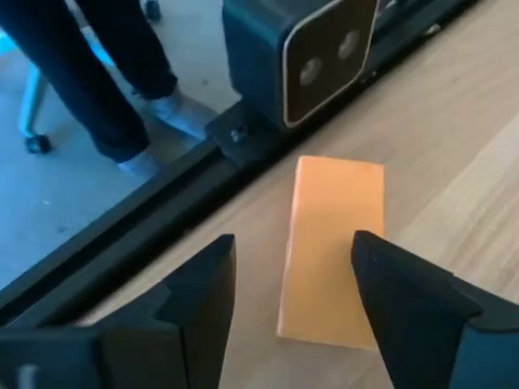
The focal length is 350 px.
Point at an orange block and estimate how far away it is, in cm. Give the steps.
Location: (340, 184)
Edges: (326, 343), (347, 160)
Size in the image = sqrt((347 - 326)^2 + (343 - 160)^2) = 184 px
Real size ≈ 6.0 cm
Depth = focal length * real size / size in the image = 350 * 6.0 / 184 = 11.4 cm
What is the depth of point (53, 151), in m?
0.98
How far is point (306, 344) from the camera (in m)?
0.11
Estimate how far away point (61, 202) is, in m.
0.92
